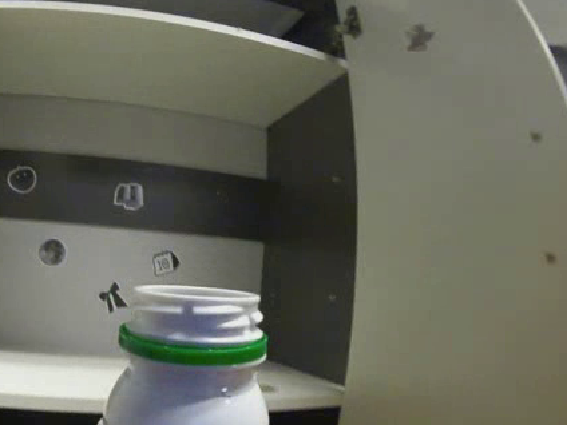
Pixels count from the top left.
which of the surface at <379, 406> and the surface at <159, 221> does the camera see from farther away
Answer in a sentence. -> Of the surface at <379, 406> and the surface at <159, 221>, the one farther from the camera is the surface at <159, 221>.
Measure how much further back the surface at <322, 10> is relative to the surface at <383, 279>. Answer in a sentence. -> Along the optical axis, the surface at <322, 10> lies beyond the surface at <383, 279> by 0.202m.
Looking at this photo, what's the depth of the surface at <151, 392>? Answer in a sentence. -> The surface at <151, 392> sits 0.090m from the camera.
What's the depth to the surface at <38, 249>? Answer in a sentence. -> Measured from the camera, the surface at <38, 249> is 0.532m away.
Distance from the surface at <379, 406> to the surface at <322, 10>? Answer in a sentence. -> Measured in 3D, the distance from the surface at <322, 10> to the surface at <379, 406> is 0.610m.
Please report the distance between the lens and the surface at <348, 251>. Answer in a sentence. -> The z-distance from the camera to the surface at <348, 251> is 0.489m.
